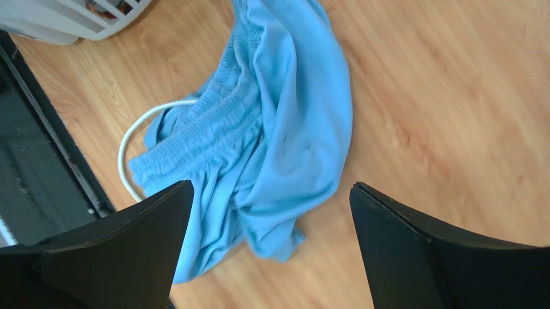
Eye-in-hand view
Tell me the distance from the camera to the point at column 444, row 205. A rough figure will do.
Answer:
334 millimetres
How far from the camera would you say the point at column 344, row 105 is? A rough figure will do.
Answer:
321 millimetres
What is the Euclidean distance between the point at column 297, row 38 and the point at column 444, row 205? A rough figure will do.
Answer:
263 millimetres
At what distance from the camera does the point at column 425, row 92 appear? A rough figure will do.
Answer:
332 millimetres
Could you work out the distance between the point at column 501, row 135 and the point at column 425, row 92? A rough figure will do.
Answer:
100 millimetres
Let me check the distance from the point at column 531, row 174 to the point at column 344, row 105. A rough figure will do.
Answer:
230 millimetres
